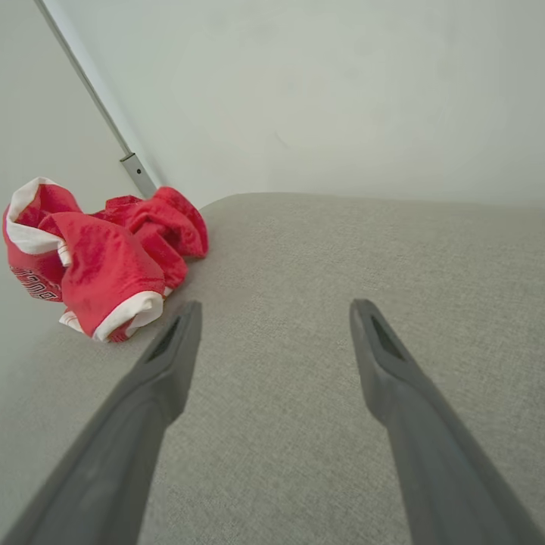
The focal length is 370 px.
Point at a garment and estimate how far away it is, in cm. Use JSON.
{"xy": [97, 262], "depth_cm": 33.3}
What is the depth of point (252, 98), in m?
0.635
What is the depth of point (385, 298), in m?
0.272
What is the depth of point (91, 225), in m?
0.331
